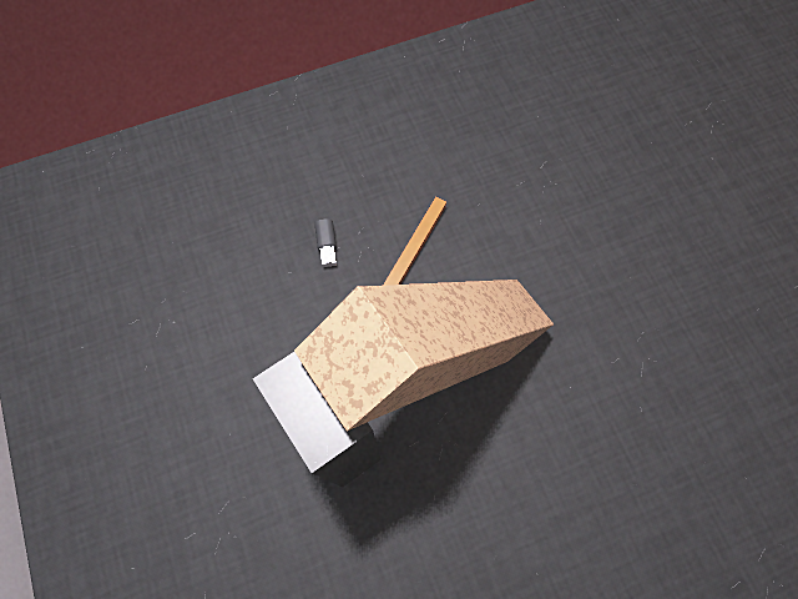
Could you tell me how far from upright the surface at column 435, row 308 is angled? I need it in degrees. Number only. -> 36
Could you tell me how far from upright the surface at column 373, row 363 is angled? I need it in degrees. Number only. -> 54
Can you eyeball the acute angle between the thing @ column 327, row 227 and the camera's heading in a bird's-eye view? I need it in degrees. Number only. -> 10
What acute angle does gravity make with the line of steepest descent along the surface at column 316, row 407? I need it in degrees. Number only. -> 90
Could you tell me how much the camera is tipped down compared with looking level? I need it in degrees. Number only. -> 70
